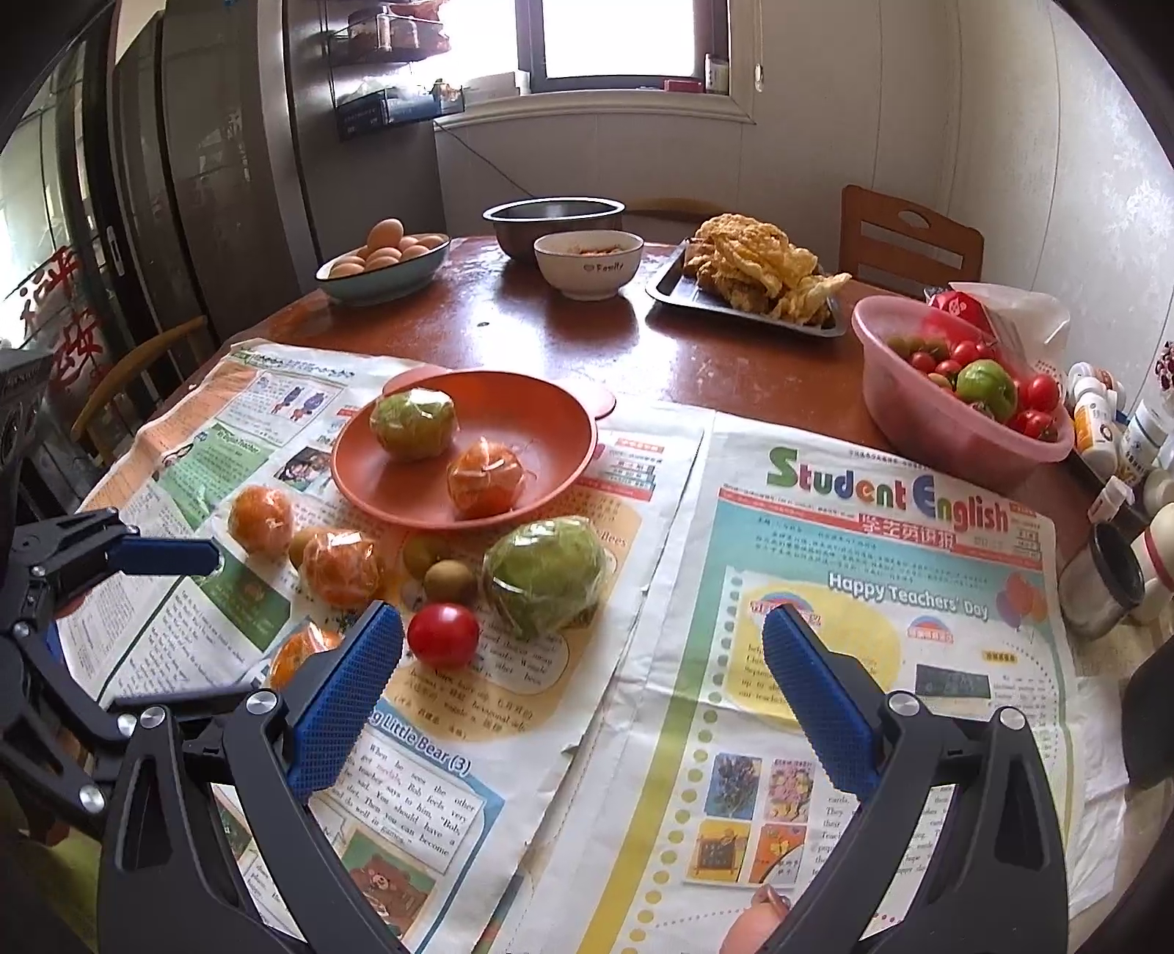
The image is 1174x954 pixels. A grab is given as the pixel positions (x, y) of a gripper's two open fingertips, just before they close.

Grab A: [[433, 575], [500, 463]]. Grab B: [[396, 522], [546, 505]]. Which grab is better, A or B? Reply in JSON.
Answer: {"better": "A", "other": "off_balance"}

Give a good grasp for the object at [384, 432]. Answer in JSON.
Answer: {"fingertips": [[436, 487], [451, 594]]}

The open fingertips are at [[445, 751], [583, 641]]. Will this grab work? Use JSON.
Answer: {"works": false, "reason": "slips"}

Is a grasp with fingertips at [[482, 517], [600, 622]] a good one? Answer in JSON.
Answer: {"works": false, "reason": "blocked"}

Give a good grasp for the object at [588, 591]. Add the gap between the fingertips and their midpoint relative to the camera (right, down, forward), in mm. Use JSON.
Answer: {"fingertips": [[478, 586], [619, 589]], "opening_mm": 62, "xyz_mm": [-15, 45, 193]}

